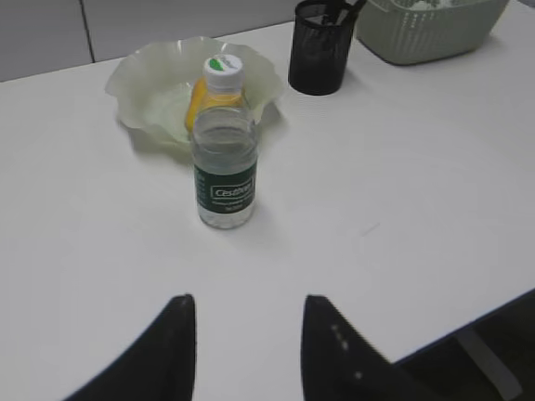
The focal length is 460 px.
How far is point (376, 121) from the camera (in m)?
0.59
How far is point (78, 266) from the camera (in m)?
0.43
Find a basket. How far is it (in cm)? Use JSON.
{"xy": [406, 36], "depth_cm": 64.4}
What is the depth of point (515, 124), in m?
0.59
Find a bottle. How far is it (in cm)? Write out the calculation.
Position in the image: (224, 130)
Opposite edges: (191, 142), (256, 142)
Size in the image = 256 - 191 = 65 px
True size: about 5.7 cm
Depth = focal length * true size / size in the image = 460 * 5.7 / 65 = 40.3 cm
